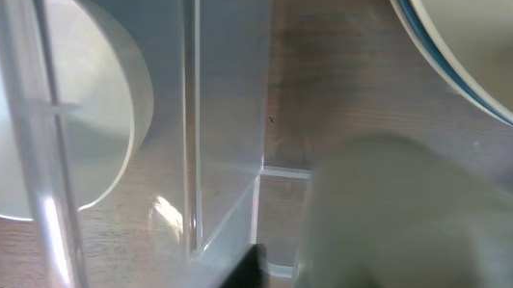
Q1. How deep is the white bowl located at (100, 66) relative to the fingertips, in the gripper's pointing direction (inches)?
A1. About 4.1 in.

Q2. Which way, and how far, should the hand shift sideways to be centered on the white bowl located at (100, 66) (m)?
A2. Estimate: 0.110 m left.

